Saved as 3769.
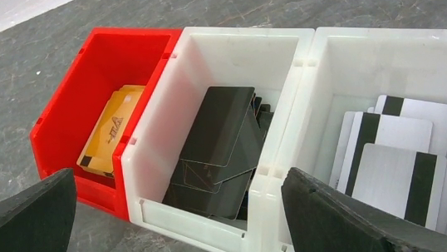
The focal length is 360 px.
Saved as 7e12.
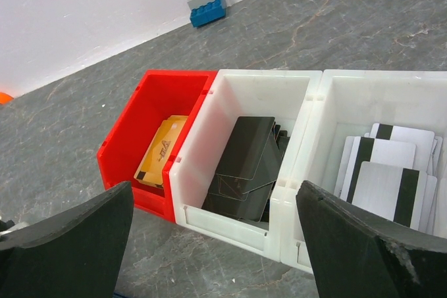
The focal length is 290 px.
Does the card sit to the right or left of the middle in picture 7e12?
right

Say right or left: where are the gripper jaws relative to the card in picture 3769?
left

